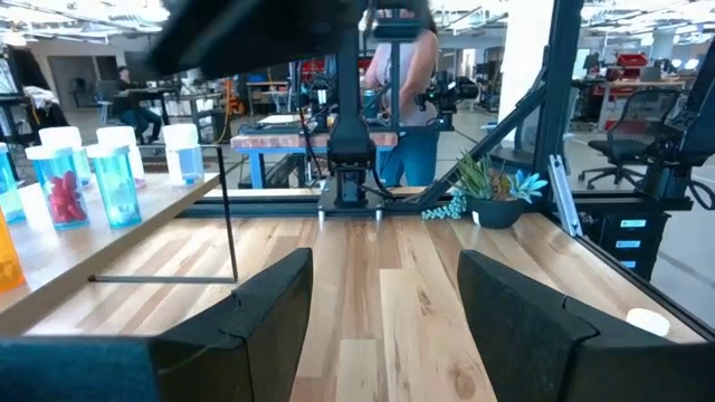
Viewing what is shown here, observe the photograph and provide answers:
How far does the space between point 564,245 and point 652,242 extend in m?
0.280

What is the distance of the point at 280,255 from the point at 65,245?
317mm

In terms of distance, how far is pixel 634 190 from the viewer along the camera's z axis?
718 millimetres

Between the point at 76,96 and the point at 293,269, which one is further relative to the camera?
the point at 76,96

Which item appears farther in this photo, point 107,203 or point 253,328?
point 107,203

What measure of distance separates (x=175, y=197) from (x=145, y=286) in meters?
0.196

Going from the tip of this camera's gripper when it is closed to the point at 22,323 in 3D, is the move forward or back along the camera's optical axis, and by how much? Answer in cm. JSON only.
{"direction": "forward", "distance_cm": 7.7}

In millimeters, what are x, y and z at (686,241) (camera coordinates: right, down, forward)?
(2147, 248, 2352)

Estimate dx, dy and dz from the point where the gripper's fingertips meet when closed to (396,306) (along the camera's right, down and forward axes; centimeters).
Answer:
(3.2, 10.1, 31.3)

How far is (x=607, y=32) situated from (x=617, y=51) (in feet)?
0.793

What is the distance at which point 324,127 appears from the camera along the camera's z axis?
175.8cm

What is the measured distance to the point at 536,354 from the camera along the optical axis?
0.226 ft

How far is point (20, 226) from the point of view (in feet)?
0.932

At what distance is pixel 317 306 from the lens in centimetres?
42.6

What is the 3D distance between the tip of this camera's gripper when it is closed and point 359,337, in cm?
28.7

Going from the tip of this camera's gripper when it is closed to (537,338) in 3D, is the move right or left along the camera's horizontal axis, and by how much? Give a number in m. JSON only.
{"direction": "right", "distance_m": 0.024}

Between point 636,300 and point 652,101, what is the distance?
12.855 ft

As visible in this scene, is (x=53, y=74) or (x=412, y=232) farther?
(x=53, y=74)

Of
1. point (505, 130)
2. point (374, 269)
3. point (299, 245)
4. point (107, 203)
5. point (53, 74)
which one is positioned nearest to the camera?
point (107, 203)

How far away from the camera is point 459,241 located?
579 millimetres

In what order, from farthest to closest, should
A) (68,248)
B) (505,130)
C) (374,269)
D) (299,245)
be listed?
(505,130), (299,245), (374,269), (68,248)

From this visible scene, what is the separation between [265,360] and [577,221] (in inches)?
25.79

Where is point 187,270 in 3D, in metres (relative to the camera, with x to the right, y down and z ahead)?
(-0.245, 0.095, 0.511)

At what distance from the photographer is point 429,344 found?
36.0 centimetres

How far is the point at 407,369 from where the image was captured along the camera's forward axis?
33.0 centimetres

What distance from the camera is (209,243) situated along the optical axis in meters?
0.594

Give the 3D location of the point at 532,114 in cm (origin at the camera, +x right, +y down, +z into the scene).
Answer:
(30.8, -16.0, 64.3)
